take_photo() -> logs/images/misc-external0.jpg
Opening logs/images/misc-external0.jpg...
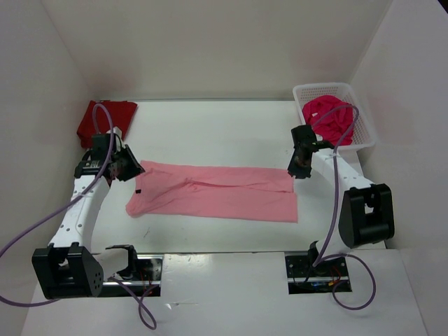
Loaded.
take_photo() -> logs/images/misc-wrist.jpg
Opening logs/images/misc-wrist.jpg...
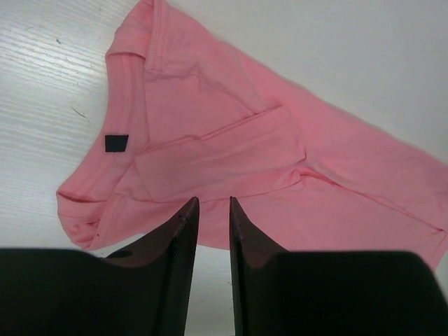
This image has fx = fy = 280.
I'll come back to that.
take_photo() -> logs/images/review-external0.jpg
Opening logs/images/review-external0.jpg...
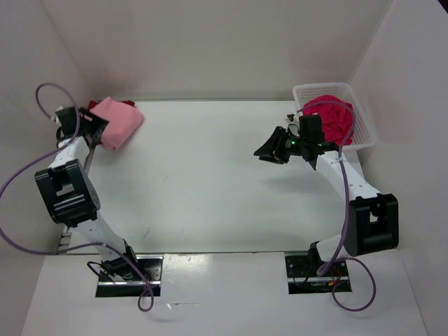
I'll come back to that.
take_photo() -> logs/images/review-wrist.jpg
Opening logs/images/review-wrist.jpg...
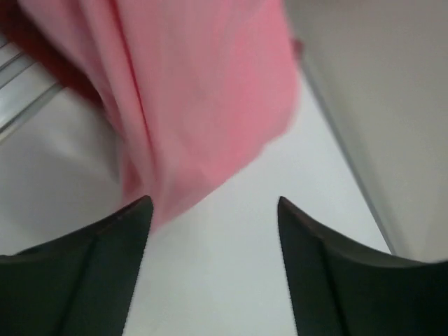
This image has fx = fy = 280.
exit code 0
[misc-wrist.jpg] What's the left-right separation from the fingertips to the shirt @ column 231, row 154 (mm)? Just about 13 millimetres to the right.
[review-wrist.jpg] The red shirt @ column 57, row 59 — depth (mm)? Depth: 207 millimetres.
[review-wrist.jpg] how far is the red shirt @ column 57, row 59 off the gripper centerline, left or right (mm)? About 121 millimetres to the left.
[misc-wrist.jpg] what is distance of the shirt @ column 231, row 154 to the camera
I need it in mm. Its depth is about 299 millimetres.
